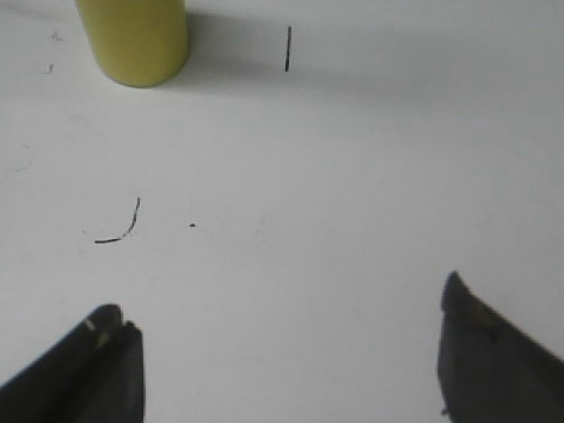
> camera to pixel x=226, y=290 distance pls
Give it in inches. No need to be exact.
13 in
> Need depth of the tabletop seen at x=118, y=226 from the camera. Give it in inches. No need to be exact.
14 in
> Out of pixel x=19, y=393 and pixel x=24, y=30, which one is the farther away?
Pixel x=24, y=30
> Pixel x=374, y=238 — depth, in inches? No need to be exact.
14 in
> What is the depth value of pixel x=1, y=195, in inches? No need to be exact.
14 in
